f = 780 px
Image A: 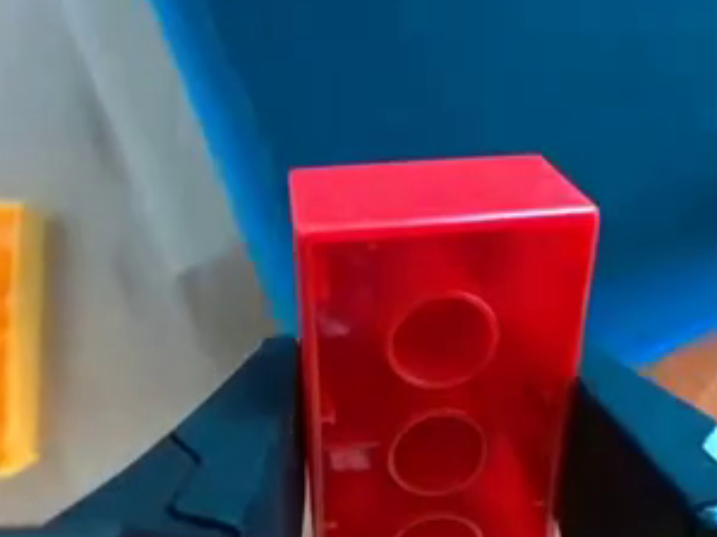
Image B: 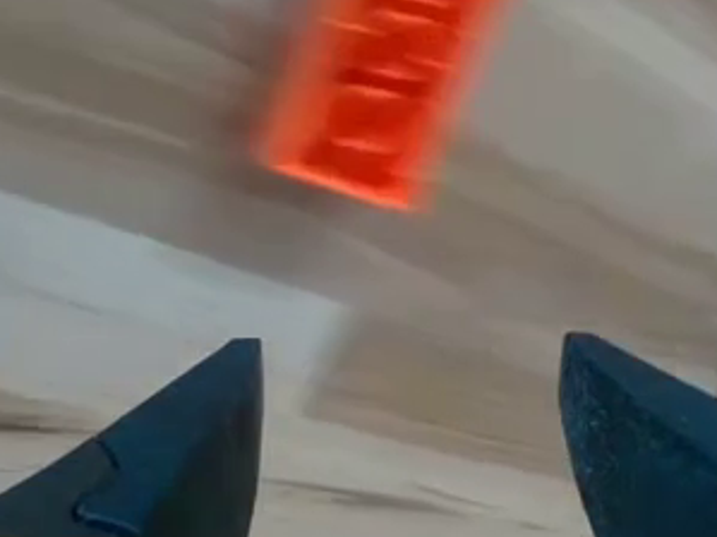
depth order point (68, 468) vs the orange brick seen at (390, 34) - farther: The orange brick seen at (390, 34).
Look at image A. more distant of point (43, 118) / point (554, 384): Point (43, 118).
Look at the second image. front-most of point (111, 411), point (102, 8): Point (102, 8).
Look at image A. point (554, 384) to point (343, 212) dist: 3.1 cm.
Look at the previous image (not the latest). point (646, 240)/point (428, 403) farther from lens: Point (646, 240).
